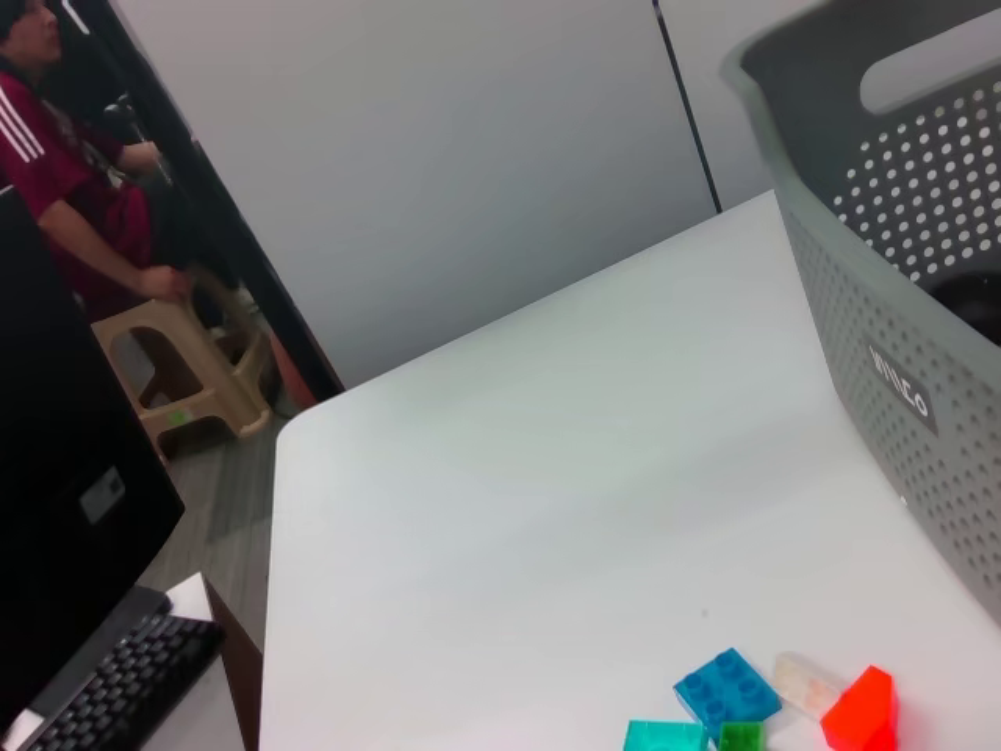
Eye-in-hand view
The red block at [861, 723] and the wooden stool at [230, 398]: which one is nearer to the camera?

the red block

